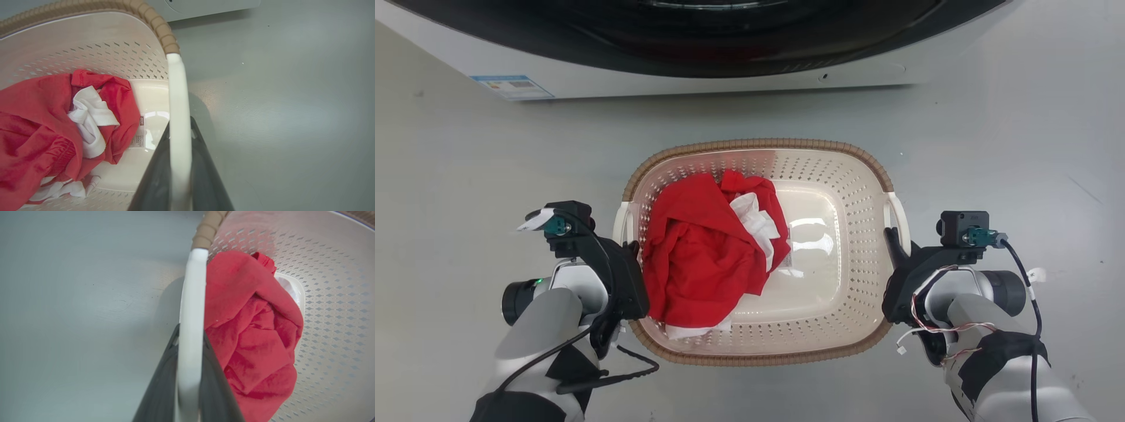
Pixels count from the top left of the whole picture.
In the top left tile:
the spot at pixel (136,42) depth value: 15 cm.
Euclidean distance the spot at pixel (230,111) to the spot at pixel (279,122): 7 cm.
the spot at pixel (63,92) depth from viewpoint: 19 cm.
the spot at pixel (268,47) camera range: 21 cm.
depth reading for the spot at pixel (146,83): 25 cm.
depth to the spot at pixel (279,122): 20 cm.
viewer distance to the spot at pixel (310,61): 20 cm.
